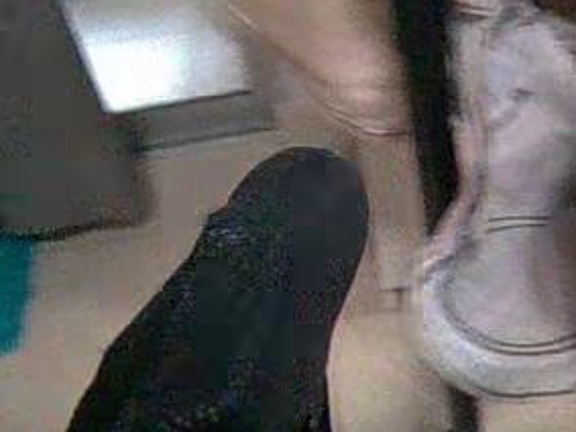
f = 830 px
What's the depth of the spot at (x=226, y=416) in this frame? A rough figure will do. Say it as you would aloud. sixty-five millimetres
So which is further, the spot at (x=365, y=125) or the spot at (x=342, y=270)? the spot at (x=365, y=125)
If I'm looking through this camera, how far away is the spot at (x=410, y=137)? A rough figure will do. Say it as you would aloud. four hundred eleven millimetres
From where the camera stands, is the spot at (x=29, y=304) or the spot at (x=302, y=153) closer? the spot at (x=302, y=153)
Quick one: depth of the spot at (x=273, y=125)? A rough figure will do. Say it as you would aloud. one thousand three hundred sixty-eight millimetres
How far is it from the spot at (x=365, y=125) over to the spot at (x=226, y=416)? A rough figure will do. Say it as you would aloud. four hundred eight millimetres
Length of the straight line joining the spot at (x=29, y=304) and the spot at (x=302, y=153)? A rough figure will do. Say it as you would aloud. one thousand one hundred ninety-two millimetres
